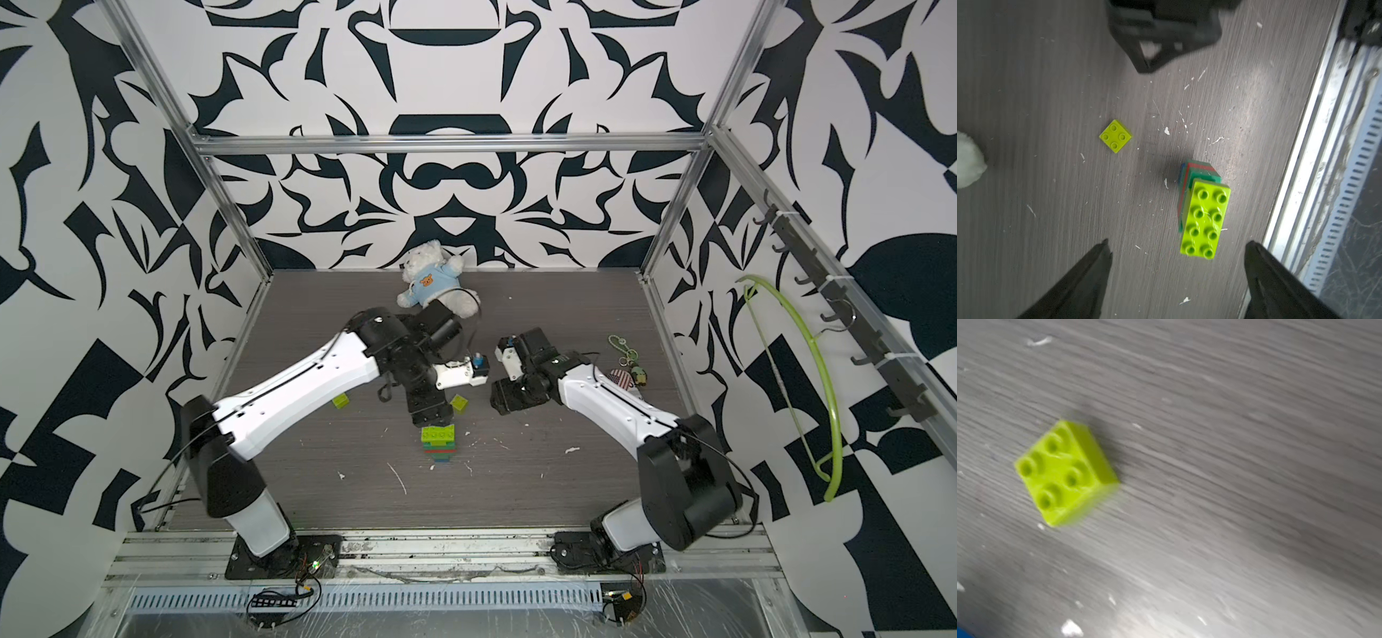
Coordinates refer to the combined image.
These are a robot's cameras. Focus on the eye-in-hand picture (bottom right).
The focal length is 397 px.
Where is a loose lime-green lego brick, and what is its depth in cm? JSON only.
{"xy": [1066, 472], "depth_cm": 17.2}
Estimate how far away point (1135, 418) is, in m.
0.183
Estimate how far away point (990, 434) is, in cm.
20.7
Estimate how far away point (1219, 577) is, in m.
0.176
